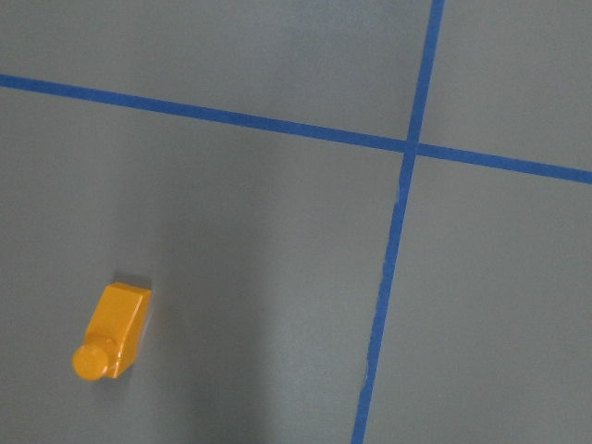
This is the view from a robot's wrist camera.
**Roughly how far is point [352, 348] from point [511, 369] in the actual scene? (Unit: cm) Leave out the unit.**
13.5

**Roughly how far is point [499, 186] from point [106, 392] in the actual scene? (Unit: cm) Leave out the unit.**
37.2

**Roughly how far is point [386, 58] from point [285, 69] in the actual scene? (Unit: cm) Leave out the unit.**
8.3

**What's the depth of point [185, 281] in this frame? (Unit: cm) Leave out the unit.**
35.8

